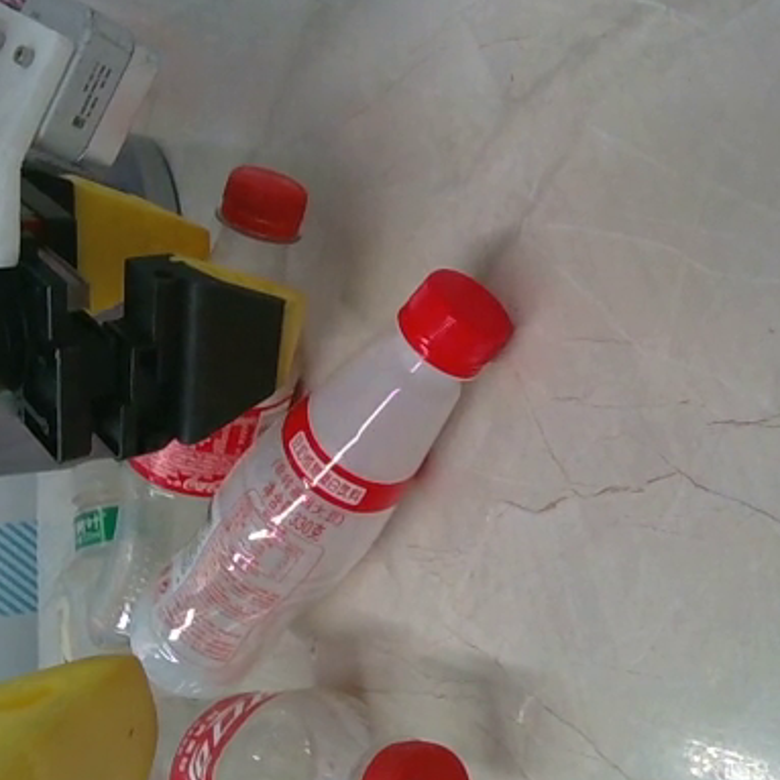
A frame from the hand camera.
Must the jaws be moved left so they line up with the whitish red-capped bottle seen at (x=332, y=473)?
Yes
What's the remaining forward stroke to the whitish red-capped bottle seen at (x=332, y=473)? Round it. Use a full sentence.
Looking down the gripper's axis, the fingertips are behind the whitish red-capped bottle seen at (x=332, y=473) by 15 cm.
